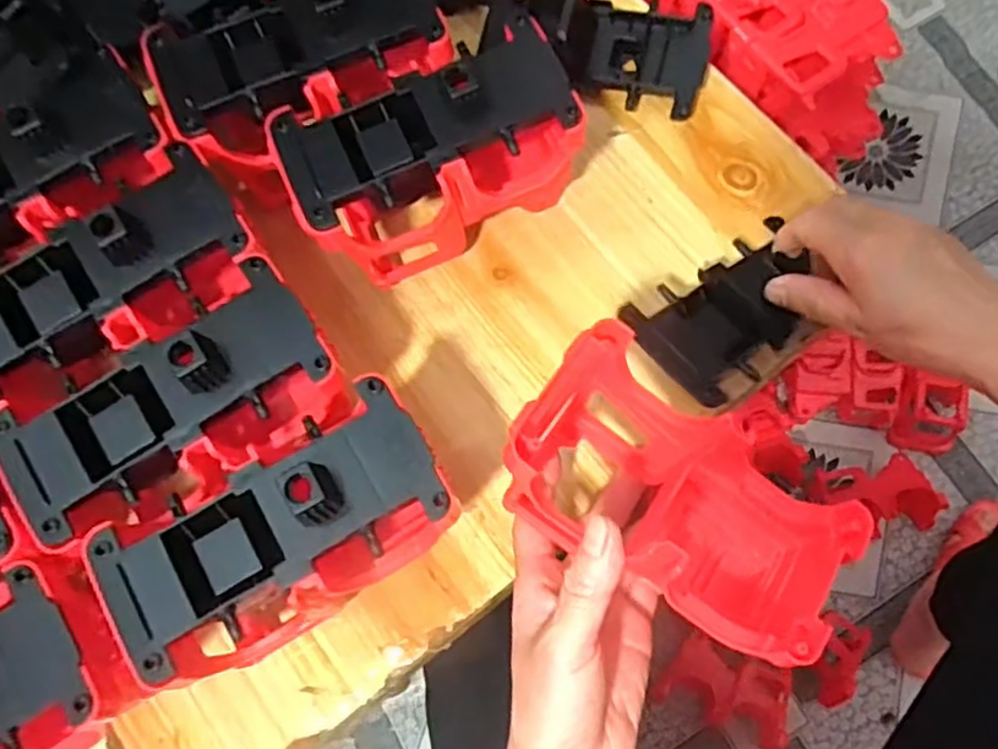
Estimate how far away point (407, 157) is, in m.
0.381
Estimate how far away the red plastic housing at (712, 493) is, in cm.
33.9
